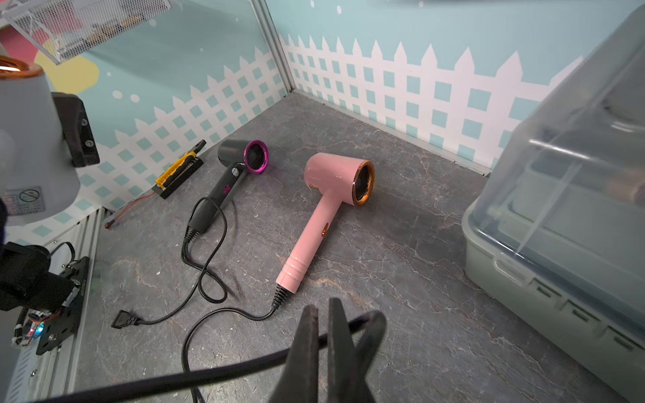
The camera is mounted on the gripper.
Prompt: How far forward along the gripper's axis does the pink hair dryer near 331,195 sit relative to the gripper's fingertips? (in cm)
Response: 28.0

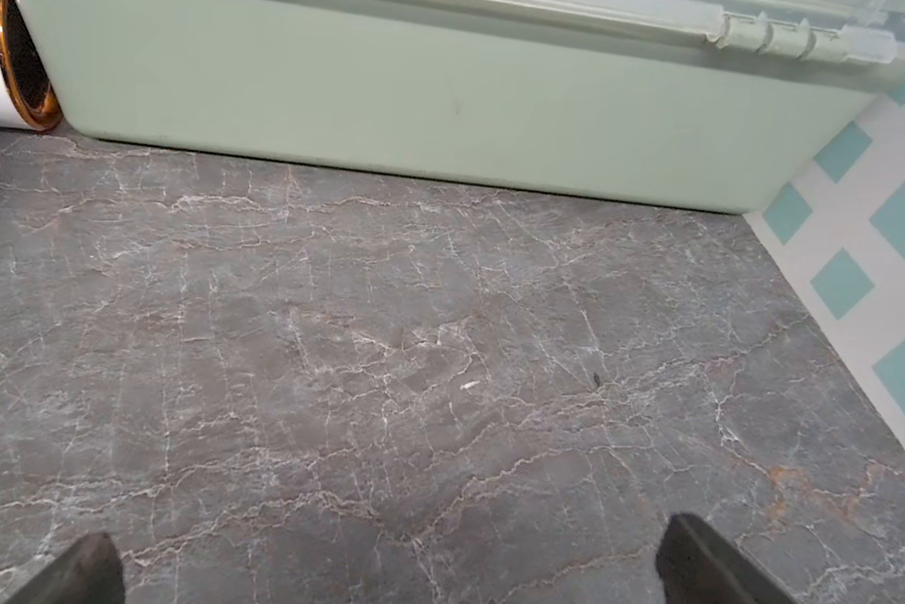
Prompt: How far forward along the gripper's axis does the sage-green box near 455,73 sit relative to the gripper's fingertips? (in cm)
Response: 19.3

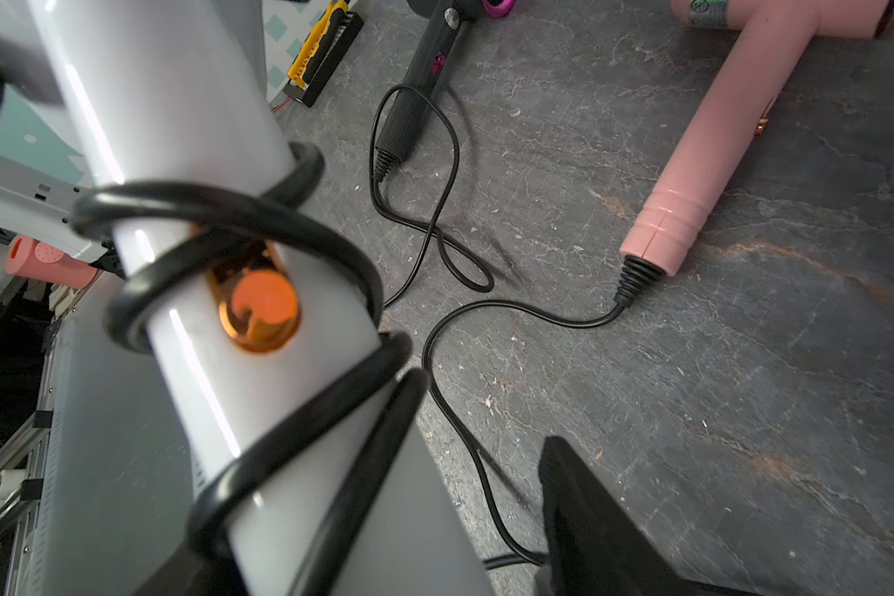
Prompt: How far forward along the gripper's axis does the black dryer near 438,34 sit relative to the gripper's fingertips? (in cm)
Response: 39.1

